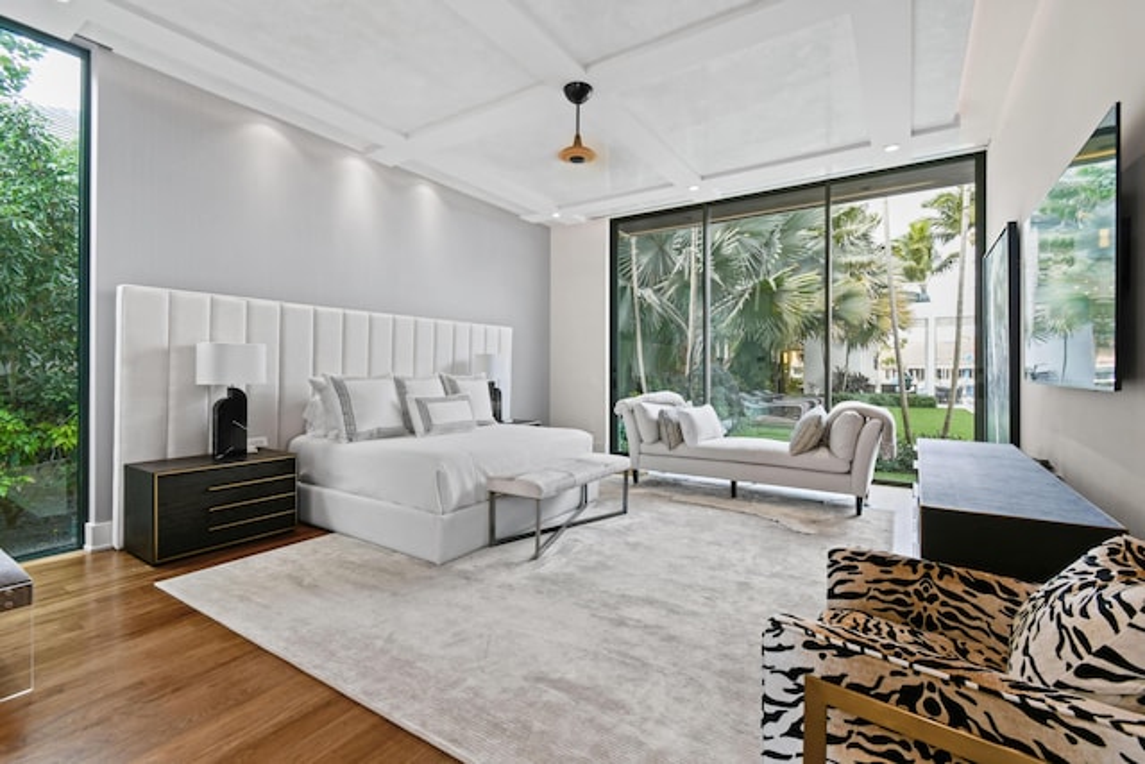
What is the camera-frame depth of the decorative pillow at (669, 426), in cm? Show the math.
Edges: (664, 408), (673, 449)
Physical size parallel to the image plane ~ 39.0 cm
Size in the image = sqrt((673 - 664)**2 + (449 - 408)**2) = 42 px
Focal length ~ 540 px
Distance from the camera = focal length * physical size / size in the image = 540 * 39.0 / 42 = 501.4 cm
